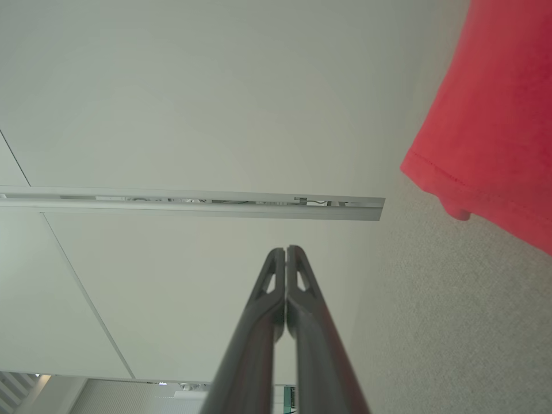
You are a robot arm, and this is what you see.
**Question:** Depth check: which is nearer the camera, the red garment at (543, 132) or the point at (471, 251)? Answer in a sentence.
**Answer:** The red garment at (543, 132) is nearer the lens.

**Question:** How far off is the point at (456, 336) from whoever took this picture? Roughly is fine. Tell me briefly.
**Answer:** 22 cm from the camera.

**Question:** Would you say the point at (460, 128) or the point at (425, 255) is farther from the camera? Tell me briefly.
**Answer:** the point at (425, 255)

**Question:** Depth estimate for the point at (502, 22), please. Roughly is fine. Answer in a sentence.
**Answer:** Its depth is about 13 cm.

